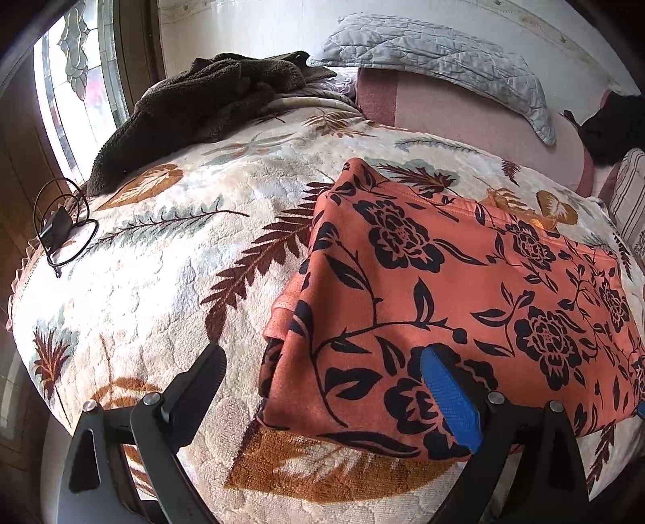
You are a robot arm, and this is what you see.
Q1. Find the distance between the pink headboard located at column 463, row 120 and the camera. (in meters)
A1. Around 0.429m.

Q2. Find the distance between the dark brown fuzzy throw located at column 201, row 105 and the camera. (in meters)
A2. Around 0.342m.

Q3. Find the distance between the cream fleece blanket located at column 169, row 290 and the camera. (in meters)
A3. Around 0.163m.

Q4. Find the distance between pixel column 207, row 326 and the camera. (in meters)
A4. Around 0.149m.

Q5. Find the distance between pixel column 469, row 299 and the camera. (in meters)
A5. Around 0.145m.

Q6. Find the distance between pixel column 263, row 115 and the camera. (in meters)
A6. Around 0.436m.

